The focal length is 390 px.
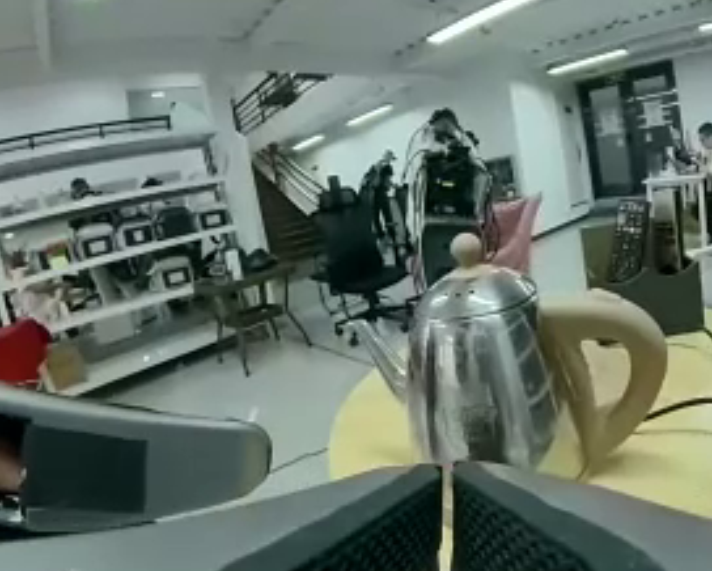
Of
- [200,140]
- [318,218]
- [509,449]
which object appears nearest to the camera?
[509,449]

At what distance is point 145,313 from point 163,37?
2.582 m

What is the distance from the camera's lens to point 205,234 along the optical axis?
344.6 cm

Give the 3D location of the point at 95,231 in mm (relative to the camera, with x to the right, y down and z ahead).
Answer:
(-2060, -395, 2954)

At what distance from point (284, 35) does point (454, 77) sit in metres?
2.438

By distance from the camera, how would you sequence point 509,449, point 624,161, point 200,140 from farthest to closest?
point 624,161, point 200,140, point 509,449

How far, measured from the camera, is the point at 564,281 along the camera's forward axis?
3070mm

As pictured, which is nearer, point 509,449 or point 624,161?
point 509,449

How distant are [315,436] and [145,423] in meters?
1.874

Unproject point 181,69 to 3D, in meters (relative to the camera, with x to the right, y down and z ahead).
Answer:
(-1.742, -2.019, 3.490)

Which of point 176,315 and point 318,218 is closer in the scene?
point 318,218

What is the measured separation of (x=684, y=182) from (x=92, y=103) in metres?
8.401

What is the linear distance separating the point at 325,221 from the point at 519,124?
3.224 meters

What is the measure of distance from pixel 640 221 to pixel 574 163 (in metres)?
5.347

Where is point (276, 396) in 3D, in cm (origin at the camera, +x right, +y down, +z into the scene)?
(-48.7, 66.2, 237.6)

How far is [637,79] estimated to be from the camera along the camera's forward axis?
397.9cm

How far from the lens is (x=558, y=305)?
0.820ft

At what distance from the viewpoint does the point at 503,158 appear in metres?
4.828

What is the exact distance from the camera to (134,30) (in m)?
3.039

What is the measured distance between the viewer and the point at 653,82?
3.861m

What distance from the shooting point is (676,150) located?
11.283 ft

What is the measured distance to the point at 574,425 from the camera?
0.255 metres

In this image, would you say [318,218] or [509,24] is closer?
[318,218]
